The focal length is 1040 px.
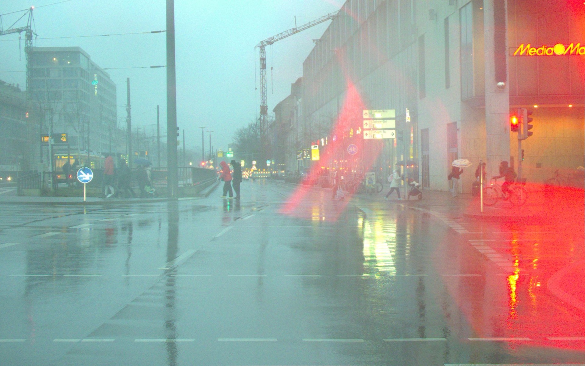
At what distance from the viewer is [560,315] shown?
1171 cm

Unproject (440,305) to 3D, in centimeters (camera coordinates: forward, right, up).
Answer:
(5685, 816, -683)

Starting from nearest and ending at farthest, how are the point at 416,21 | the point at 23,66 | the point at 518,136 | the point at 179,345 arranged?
the point at 179,345, the point at 23,66, the point at 518,136, the point at 416,21

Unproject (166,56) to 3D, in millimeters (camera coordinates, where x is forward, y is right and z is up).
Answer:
(40282, -4787, 4705)

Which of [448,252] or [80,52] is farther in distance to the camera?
[448,252]

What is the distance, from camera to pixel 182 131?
46286 millimetres

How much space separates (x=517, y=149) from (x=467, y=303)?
44.5ft

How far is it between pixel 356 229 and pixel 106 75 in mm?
21596

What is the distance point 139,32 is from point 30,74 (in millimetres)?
4403

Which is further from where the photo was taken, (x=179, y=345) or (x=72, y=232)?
(x=72, y=232)

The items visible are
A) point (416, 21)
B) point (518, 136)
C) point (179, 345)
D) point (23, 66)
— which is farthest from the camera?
point (416, 21)

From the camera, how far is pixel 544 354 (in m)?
8.26

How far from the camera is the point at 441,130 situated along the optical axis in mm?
58501

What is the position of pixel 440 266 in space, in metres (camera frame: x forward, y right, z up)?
(56.99, 8.20, -4.70)

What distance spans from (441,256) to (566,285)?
44543mm

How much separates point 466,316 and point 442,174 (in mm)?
8028

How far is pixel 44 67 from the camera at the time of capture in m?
39.5

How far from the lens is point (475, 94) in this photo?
56.7 metres

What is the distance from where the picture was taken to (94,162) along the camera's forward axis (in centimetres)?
4007

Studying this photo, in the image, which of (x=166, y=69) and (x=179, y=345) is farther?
(x=166, y=69)

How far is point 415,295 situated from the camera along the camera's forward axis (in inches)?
2247

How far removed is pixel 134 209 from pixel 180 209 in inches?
70.8

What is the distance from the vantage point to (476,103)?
5152 centimetres
